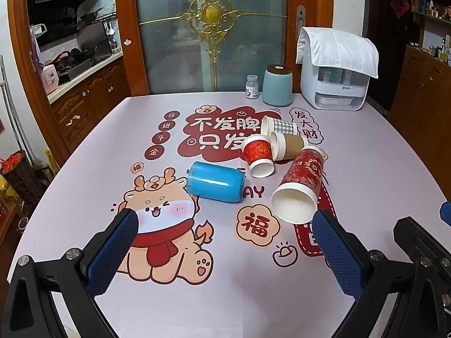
If the brown-sleeved cup at x=290, y=145 is towed to the left on screen, is it being pulled toward the blue cup at x=216, y=181?

Yes

Advising a photographer using on-camera flash on two matching objects: which risks being underexposed, the pale blue canister or the blue cup at x=216, y=181?

The pale blue canister

